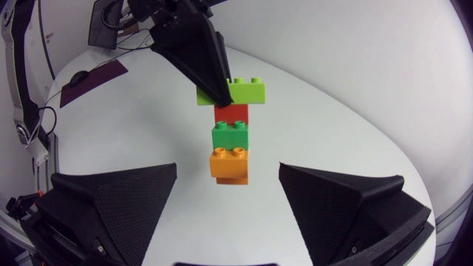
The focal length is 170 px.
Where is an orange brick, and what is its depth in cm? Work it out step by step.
Position in the image: (229, 162)
Opposite edges: (210, 163), (247, 163)
Span in pixels = 247 - 210 = 37 px
Actual span ≈ 2.9 cm
Distance = focal length × actual span / span in pixels = 170 × 2.9 / 37 = 13.3 cm
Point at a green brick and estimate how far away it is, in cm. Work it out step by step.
Position in the image: (229, 134)
Opposite edges: (212, 135), (247, 135)
Span in pixels = 247 - 212 = 35 px
Actual span ≈ 3.0 cm
Distance = focal length × actual span / span in pixels = 170 × 3.0 / 35 = 14.6 cm
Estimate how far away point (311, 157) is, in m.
0.354
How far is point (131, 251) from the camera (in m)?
0.051
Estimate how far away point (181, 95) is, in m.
0.484
